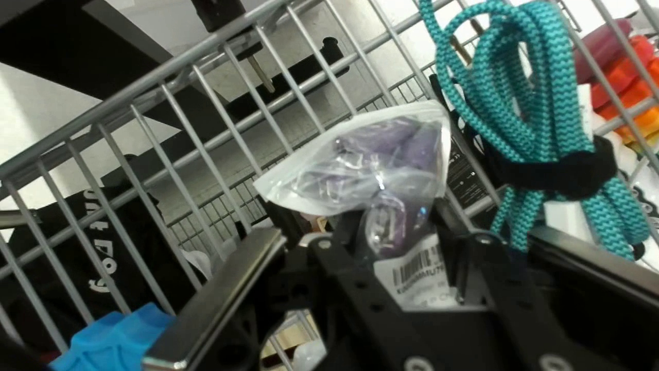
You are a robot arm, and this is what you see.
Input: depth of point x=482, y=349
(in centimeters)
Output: Roughly 8.3 centimeters
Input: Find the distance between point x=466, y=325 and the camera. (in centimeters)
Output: Roughly 9.1 centimeters
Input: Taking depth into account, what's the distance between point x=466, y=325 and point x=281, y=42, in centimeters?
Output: Roughly 93.4 centimeters
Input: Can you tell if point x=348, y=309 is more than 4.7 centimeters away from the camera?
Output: Yes
